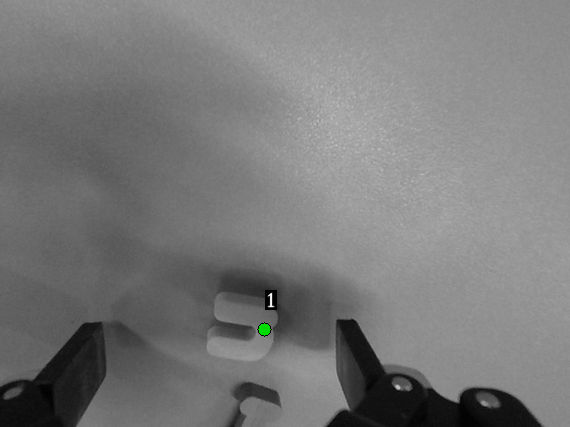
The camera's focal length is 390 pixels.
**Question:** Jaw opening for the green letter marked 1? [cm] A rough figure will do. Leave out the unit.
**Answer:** 2

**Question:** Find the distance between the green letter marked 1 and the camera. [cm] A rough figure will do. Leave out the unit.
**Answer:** 15

